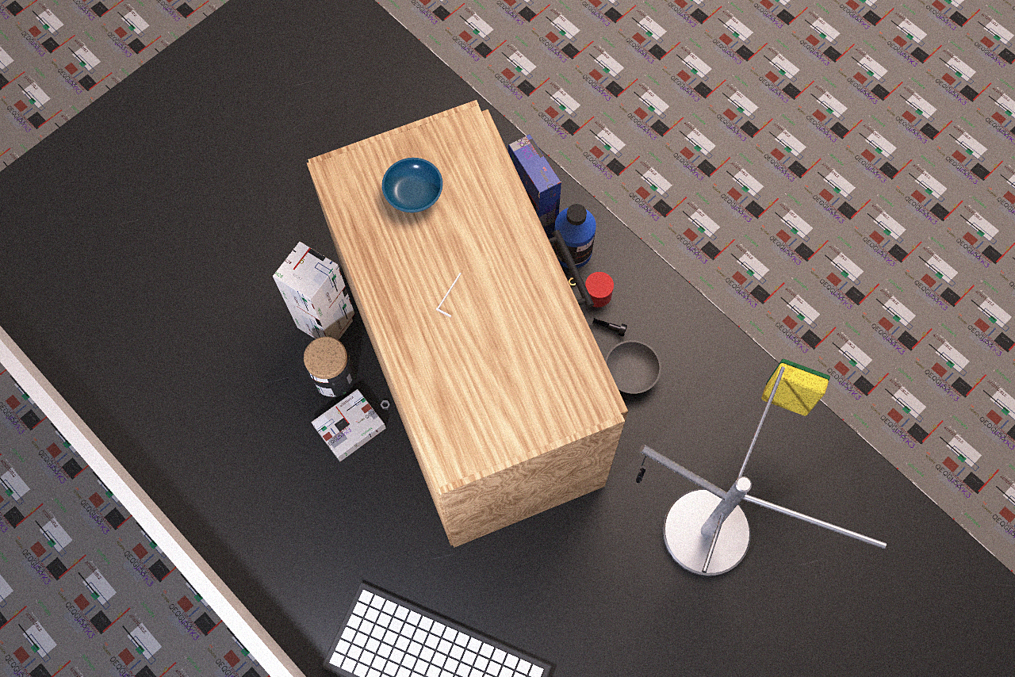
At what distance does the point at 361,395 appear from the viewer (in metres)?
1.778

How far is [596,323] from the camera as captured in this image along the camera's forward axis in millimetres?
1847

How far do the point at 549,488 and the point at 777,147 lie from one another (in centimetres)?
143.2

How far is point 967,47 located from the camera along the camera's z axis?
284.2cm

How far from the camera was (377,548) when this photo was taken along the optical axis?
1.723 meters

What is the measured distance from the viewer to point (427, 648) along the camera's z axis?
1.655 m

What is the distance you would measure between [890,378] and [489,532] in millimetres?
1206

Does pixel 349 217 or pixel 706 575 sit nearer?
pixel 349 217

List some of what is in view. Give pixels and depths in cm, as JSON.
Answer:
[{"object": "bolt", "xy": [612, 327], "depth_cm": 183.0}, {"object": "bottle", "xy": [576, 234], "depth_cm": 178.3}]

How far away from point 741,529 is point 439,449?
1.769 feet

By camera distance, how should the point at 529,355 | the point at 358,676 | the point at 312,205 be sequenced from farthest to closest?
1. the point at 312,205
2. the point at 358,676
3. the point at 529,355

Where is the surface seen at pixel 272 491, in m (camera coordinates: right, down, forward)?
(-0.353, 0.231, 1.754)

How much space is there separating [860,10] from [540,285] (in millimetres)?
1777

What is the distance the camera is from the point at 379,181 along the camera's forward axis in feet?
5.089

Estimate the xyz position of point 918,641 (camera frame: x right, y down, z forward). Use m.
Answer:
(0.589, 0.435, 1.671)

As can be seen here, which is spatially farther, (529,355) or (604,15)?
(604,15)

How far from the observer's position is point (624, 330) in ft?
5.979

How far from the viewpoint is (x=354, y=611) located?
1674mm
